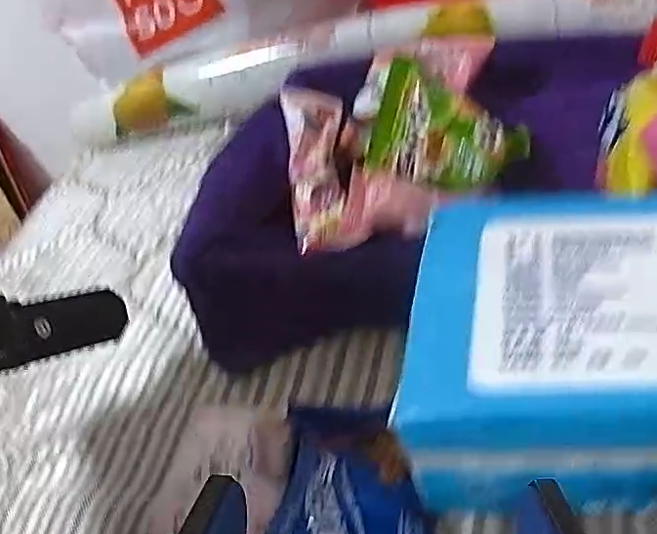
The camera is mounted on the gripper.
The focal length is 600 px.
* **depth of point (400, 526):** 17 centimeters.
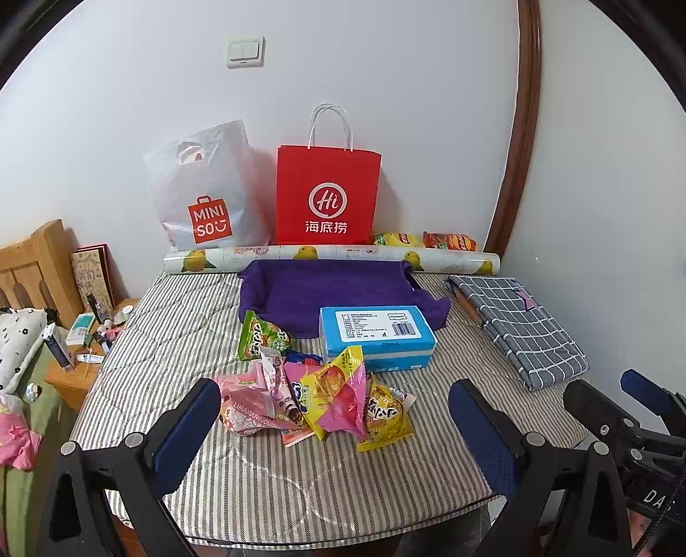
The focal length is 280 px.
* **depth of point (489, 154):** 70 centimeters.
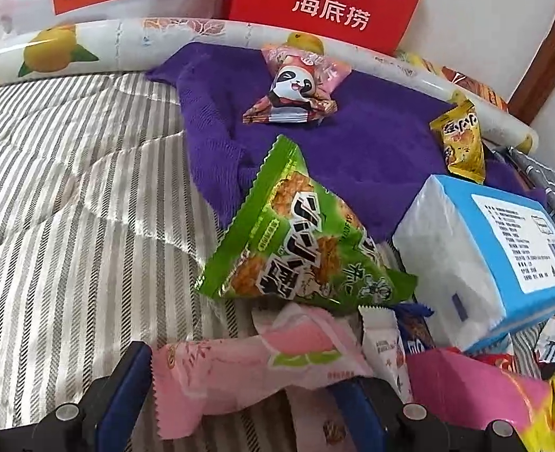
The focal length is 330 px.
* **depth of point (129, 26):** 24 centimeters.
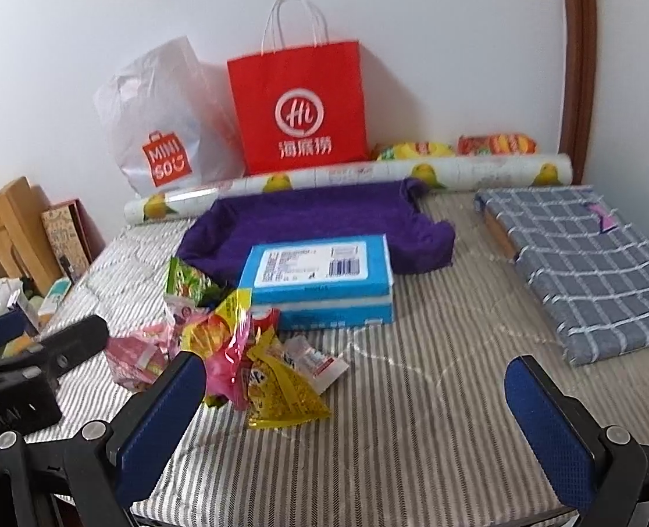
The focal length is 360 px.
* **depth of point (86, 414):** 30 centimeters.
